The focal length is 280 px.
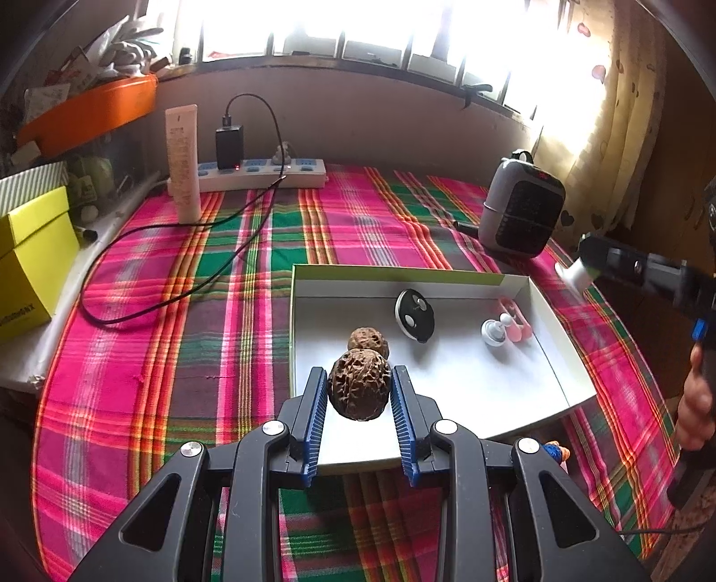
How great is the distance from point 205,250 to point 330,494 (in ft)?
0.822

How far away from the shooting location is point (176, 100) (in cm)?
33.0

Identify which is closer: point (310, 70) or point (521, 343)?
point (521, 343)

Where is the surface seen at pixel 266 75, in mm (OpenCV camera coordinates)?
(-171, -429, 364)

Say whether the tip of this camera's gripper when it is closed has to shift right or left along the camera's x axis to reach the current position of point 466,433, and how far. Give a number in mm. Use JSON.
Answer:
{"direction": "right", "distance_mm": 34}

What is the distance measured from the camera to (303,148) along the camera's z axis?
486 mm

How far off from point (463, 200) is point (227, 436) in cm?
51.4

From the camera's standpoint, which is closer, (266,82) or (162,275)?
(162,275)

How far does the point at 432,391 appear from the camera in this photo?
0.187m

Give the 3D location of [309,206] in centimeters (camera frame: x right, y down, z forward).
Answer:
(-6.4, -12.9, 34.4)

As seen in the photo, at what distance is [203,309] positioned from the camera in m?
0.204

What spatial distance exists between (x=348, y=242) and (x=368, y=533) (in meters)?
0.267

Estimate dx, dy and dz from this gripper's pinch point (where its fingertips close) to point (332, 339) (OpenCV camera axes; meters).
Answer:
(-0.019, -0.009, 0.074)

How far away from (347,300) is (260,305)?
7.3 cm

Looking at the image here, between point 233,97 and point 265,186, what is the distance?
0.239 meters

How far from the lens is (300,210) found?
1.083 ft

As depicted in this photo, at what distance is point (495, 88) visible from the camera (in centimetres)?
46.6

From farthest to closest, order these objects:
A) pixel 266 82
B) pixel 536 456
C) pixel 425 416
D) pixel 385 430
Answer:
pixel 266 82, pixel 385 430, pixel 425 416, pixel 536 456

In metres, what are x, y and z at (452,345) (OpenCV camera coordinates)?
(0.079, 0.035, 0.219)

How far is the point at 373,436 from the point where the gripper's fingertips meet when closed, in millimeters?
57

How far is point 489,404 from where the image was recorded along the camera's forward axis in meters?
0.185

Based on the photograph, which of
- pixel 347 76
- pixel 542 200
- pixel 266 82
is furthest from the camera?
pixel 347 76

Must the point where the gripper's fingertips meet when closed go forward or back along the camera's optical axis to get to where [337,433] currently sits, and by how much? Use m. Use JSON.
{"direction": "forward", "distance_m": 0.026}

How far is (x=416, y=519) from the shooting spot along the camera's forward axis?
0.407ft

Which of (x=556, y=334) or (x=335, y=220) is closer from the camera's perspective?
(x=556, y=334)

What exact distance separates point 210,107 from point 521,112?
0.763m

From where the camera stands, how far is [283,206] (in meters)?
0.334
